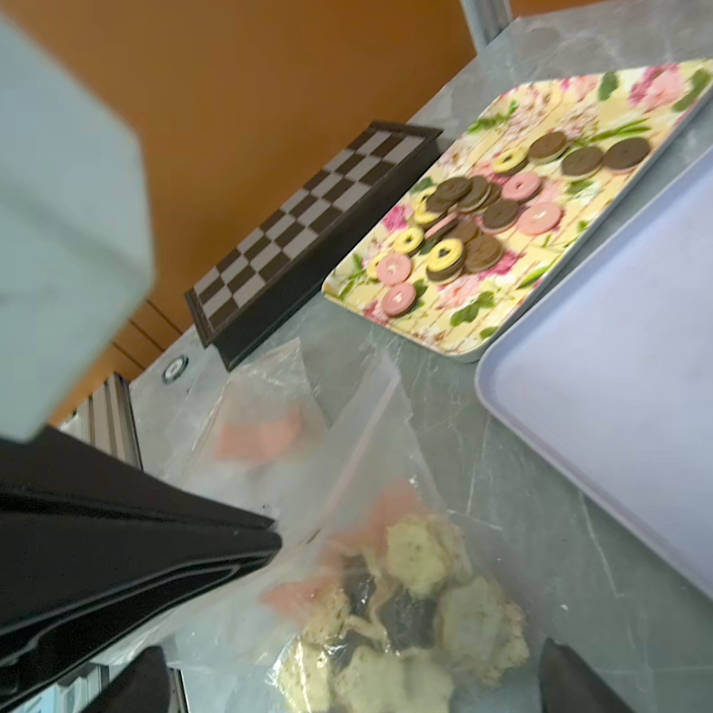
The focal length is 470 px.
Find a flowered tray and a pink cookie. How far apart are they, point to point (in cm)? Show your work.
Flowered tray: pixel (621, 105), depth ≈ 39.9 cm
Pink cookie: pixel (542, 215), depth ≈ 36.5 cm
Offset in the image plane ≈ 12.9 cm
Depth offset = 39.9 − 36.5 = 3.4 cm
Total distance = √(offset in the image plane² + depth offset²) = √(12.9² + 3.4²) = 13.3 cm
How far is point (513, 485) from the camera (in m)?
0.257
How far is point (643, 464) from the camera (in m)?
0.227
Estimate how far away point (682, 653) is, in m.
0.182
